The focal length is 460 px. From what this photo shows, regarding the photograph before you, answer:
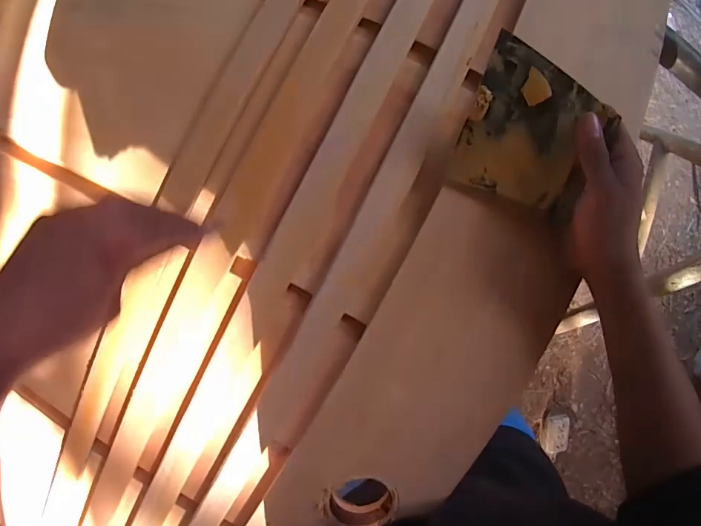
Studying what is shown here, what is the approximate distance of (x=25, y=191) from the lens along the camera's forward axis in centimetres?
34.6

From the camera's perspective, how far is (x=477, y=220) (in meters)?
0.321

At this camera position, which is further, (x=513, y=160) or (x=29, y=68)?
(x=29, y=68)

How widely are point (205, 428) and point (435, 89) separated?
325 millimetres

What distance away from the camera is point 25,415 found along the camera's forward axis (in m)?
0.351

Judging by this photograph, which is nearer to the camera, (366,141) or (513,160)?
(513,160)

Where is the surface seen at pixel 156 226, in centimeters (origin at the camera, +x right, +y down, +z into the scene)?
(-10.5, -2.2, 23.5)

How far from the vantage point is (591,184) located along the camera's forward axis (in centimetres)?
26.9

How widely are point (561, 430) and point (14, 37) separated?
1.504m

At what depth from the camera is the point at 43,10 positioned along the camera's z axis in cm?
33.9

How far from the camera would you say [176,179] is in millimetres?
339

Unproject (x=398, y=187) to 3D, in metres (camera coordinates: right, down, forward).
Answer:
(0.036, -0.056, 0.335)

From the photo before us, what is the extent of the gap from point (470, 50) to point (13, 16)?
455mm

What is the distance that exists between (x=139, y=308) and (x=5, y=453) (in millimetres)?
251

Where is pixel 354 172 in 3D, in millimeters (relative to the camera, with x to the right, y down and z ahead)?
(4, -68, 339)

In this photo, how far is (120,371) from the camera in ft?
1.134

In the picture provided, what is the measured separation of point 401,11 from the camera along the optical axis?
328 mm

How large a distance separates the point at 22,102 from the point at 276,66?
257mm

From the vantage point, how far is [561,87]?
0.894ft

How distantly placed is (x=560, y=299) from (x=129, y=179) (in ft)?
1.164
